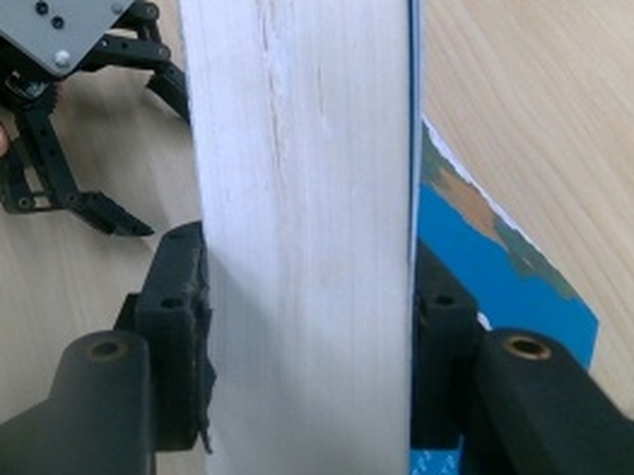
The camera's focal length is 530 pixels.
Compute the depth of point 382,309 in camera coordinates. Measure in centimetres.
approximately 8.4 centimetres
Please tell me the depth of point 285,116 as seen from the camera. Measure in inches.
approximately 3.2 inches
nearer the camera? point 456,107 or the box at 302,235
the box at 302,235
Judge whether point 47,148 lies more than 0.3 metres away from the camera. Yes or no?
no
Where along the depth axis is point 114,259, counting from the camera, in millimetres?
approximately 280 millimetres
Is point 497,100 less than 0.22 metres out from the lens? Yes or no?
no
